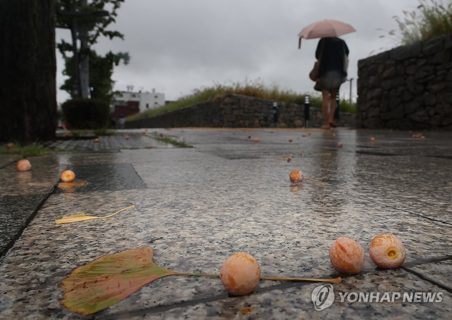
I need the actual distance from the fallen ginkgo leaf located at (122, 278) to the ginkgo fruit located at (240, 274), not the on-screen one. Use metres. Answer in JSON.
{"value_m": 0.066}
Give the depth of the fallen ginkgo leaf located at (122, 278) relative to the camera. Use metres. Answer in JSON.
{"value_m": 0.312}
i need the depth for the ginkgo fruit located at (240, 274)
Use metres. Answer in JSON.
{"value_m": 0.295}
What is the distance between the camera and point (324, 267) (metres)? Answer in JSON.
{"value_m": 0.331}
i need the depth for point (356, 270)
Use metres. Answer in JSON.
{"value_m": 0.322}
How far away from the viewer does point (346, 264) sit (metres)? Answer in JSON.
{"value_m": 0.319}
